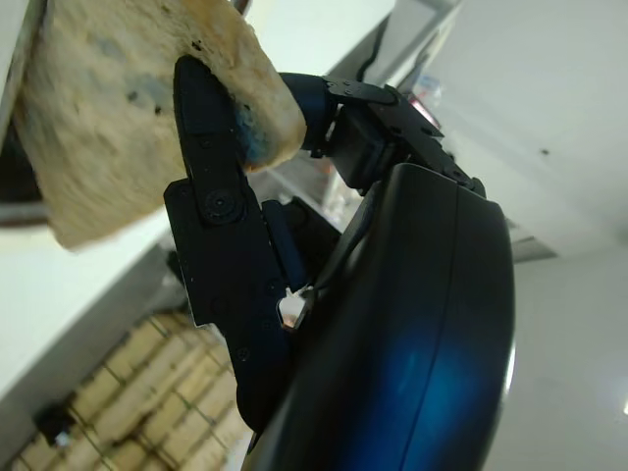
How long would a straight line from the surface at (263,386) to the surface at (212,311) be? Tell me briefly.

Roughly 2.0 cm.

Farther one, the surface at (272,301) or the surface at (65,437)? Tell me briefly.

The surface at (65,437), I'd say.

How far are the surface at (382,354) and the surface at (399,403) from each other? Tell me briefly.

It comes to 0.8 cm.

Work out how far the surface at (399,403) is from the camera's viewpoint. Tell me briefly.

Looks like 5.1 cm.

